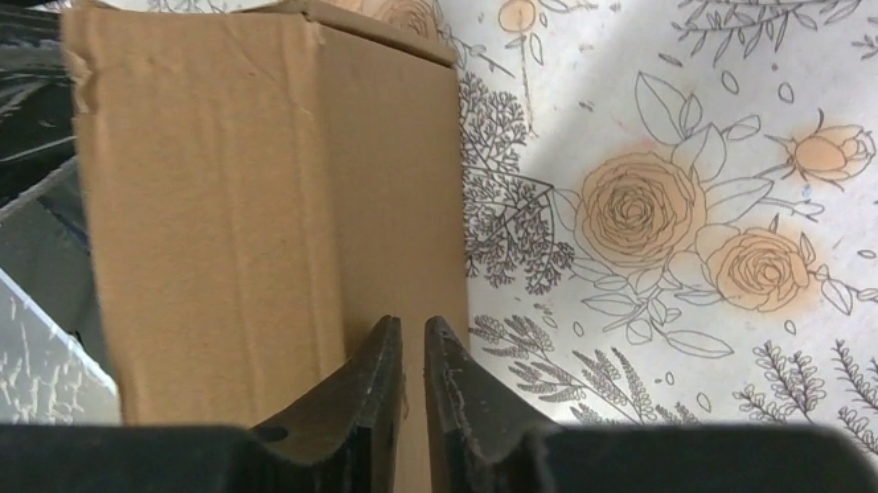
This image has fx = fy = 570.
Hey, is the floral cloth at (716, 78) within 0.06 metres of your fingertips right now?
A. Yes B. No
B.
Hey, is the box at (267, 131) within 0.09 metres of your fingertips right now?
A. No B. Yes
B.
